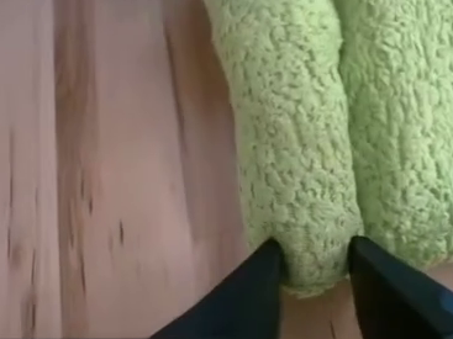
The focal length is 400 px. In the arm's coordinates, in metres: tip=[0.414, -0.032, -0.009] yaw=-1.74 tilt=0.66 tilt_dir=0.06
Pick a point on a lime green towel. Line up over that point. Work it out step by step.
Lime green towel: pixel (451, 89)
Where the gripper would land: (321, 257)
Offset right in the picture ≈ 0.039 m
Offset up in the picture ≈ 0.048 m
Picture right, in the arm's axes = (cos(yaw), sin(yaw)) = (cos(-1.74), sin(-1.74)) = (-0.168, -0.986)
Picture up, in the arm's axes = (-sin(yaw), cos(yaw)) = (0.986, -0.168)
Move = offset right · picture right + offset up · picture up = 0.039 · (-0.168, -0.986) + 0.048 · (0.986, -0.168) = (0.041, -0.047) m
New position = tip + move = (0.414, -0.032) + (0.041, -0.047) = (0.455, -0.079) m
Distance to move = √(0.041² + (-0.047)²) = 0.062 m
Already lined up (within 0.02 m)? 0.062 ≥ 0.02, so no
